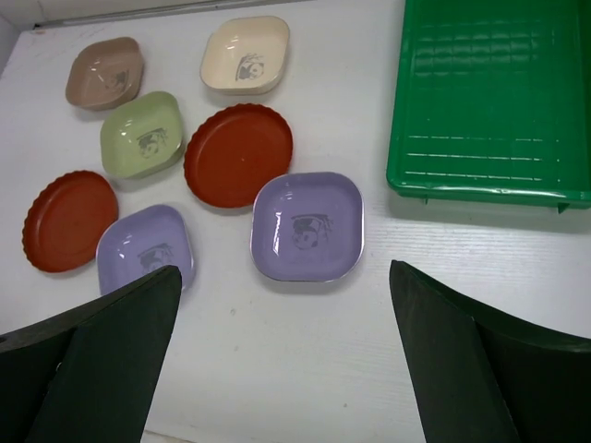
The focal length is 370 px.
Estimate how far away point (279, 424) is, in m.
0.425
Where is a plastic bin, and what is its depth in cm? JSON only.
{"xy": [491, 125], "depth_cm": 47.5}
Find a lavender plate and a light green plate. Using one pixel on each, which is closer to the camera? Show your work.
Lavender plate: at (307, 239), depth ≈ 48.8 cm
Light green plate: at (142, 131), depth ≈ 61.5 cm
Compare the depths: 48.8 < 61.5
Answer: lavender plate
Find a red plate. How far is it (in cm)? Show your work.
Location: (70, 214)
Edge pixels: (40, 268), (96, 174)
Size in the image = √((96 − 40)² + (268 − 174)²) = 109 px
True size ≈ 17.1 cm
Depth = focal length × true size / size in the image = 370 × 17.1 / 109 = 58.0 cm
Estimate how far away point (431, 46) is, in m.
0.530
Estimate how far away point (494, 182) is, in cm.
45.0
